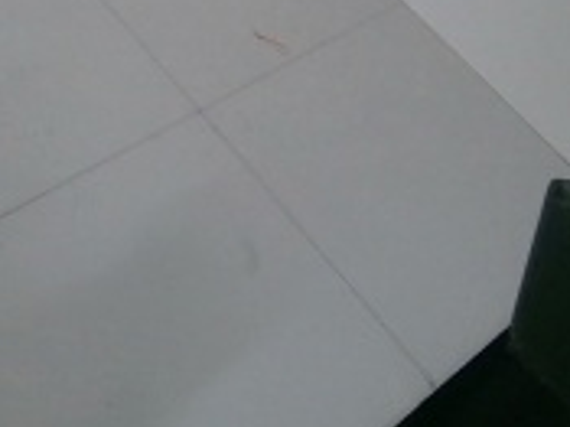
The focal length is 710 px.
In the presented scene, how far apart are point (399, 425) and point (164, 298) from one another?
73mm

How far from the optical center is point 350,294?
212 millimetres

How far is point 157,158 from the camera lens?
8.34 inches

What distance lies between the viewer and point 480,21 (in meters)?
0.290

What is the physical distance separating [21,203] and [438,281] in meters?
0.125

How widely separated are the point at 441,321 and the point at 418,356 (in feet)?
0.048

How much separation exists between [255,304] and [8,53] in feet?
0.357

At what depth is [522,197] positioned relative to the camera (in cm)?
25.3

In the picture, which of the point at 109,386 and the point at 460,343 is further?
the point at 460,343

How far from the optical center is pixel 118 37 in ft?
0.752

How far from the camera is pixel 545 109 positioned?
0.910 feet

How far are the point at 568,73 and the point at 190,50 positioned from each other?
144 mm

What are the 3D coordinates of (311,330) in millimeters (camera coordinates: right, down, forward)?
(7, 33, 201)

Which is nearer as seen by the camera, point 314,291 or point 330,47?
point 314,291

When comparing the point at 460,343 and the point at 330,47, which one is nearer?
the point at 460,343

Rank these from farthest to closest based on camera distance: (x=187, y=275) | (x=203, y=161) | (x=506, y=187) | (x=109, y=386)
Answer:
(x=506, y=187) → (x=203, y=161) → (x=187, y=275) → (x=109, y=386)

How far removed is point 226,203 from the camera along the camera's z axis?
21.2cm

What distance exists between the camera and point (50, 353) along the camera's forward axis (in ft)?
0.561

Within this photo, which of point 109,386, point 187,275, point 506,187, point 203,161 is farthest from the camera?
point 506,187

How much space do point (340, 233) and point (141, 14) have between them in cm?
9.8

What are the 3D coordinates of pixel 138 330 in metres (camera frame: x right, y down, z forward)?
(-0.039, 0.031, 0.183)

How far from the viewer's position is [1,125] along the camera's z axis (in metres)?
0.199

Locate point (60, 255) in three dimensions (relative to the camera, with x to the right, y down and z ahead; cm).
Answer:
(-6.1, 1.1, 18.5)
